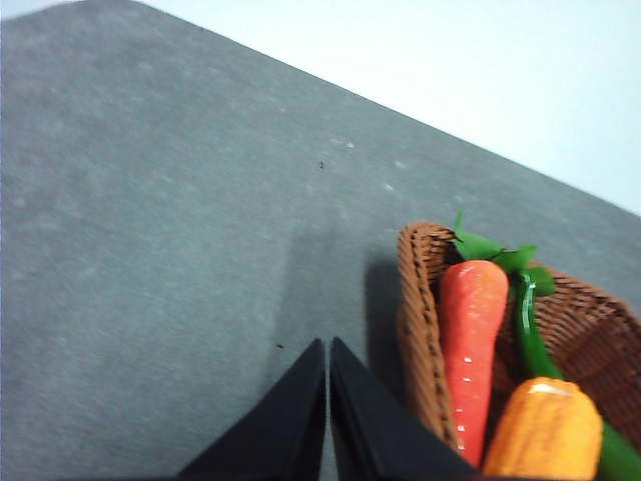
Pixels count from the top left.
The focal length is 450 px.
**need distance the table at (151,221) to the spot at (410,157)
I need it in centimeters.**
About 37.8 centimeters.

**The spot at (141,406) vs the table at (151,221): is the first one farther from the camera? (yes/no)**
No.

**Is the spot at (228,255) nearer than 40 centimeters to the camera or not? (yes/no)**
Yes.

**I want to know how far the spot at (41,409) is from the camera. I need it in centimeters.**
About 19.5 centimeters.

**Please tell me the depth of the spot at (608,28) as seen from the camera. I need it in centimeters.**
About 64.8 centimeters.

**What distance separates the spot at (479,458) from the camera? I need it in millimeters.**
About 226 millimeters.

